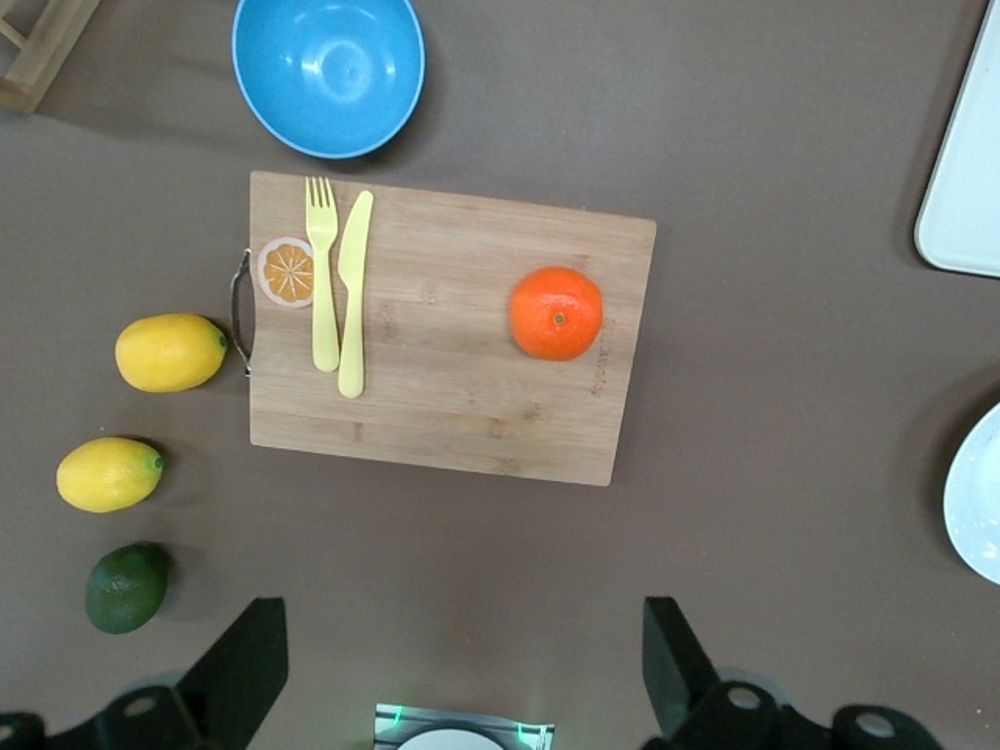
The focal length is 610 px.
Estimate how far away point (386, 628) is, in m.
0.613
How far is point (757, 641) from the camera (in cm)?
61.6
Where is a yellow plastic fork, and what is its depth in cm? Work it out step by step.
Location: (322, 271)
Opposite edges: (320, 177), (328, 370)
Size in the image = √((328 - 320)² + (370 - 177)²) = 193 px
True size ≈ 15.8 cm
Depth = focal length · true size / size in the image = 610 · 15.8 / 193 = 49.9 cm
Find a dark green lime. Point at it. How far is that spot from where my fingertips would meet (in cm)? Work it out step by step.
Where the fingertips would meet: at (466, 610), depth ≈ 16.4 cm
Dark green lime: at (127, 588), depth ≈ 54.0 cm
Forward = object depth - fingertip depth = 54.0 - 16.4 = 37.6 cm
Right of the fingertips ≈ -32.9 cm
Down from the fingertips ≈ 12.4 cm
Distance = √(forward² + right² + down²) = √(37.6² + (-32.9)² + 12.4²) = 51.5 cm
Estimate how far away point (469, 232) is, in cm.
49.3
